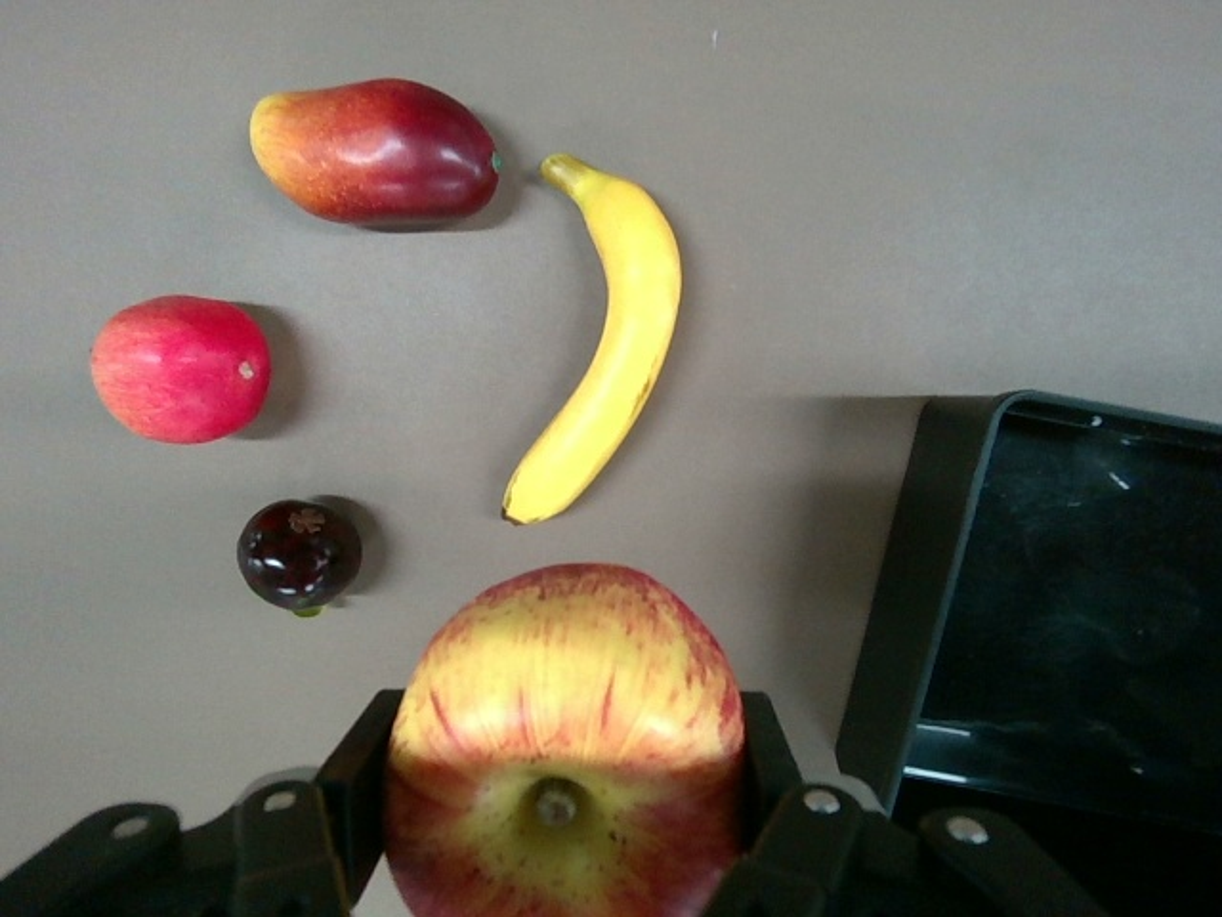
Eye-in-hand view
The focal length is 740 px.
### Can the hand, opened 10 centimeters, get around the small dark round fruit? True or false?
True.

### Figure out whether the apple or the small dark round fruit is nearer the camera.
The apple.

### I'd like to know the distance between the apple located at (x=564, y=747) and the small dark round fruit located at (x=298, y=556). Report lengths in cm.
30.7 centimeters.

